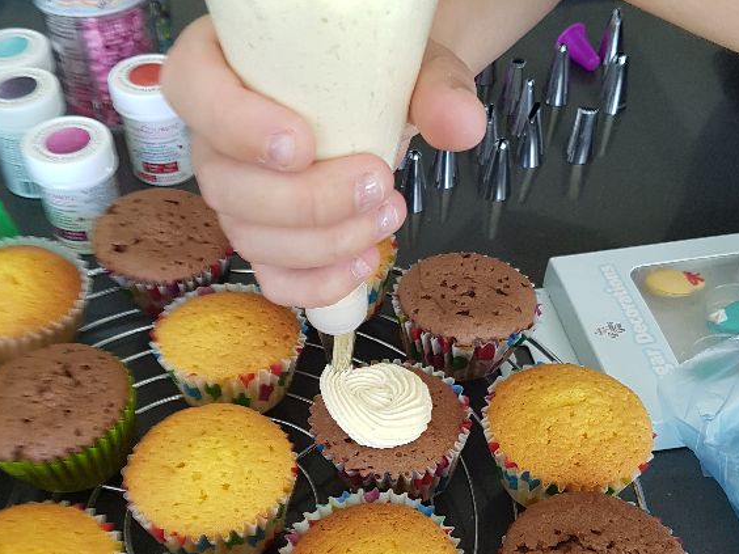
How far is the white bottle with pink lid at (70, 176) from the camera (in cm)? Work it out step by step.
Edge pixels: (79, 116), (79, 253)
Actual size ≈ 6.5 cm
Apparent size = 253 − 116 = 137 px
Focal length ≈ 970 px
Distance from the camera = focal length × actual size ÷ apparent size = 970 × 6.5 ÷ 137 = 46.0 cm
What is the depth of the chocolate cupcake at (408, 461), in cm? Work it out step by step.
Edge pixels: (308, 426), (471, 426)
Actual size ≈ 6.6 cm
Apparent size = 471 − 308 = 163 px
Distance from the camera = focal length × actual size ÷ apparent size = 970 × 6.6 ÷ 163 = 39.3 cm
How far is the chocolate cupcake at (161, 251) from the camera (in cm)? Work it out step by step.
Edge pixels: (106, 271), (215, 216)
Actual size ≈ 5.7 cm
Apparent size = √((215 − 106)² + (271 − 216)²) = 122 px
Distance from the camera = focal length × actual size ÷ apparent size = 970 × 5.7 ÷ 122 = 45.3 cm
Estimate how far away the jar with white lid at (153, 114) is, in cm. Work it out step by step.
Edge pixels: (131, 57), (170, 186)
Actual size ≈ 6.6 cm
Apparent size = √((170 − 131)² + (186 − 57)²) = 135 px
Distance from the camera = focal length × actual size ÷ apparent size = 970 × 6.6 ÷ 135 = 47.4 cm
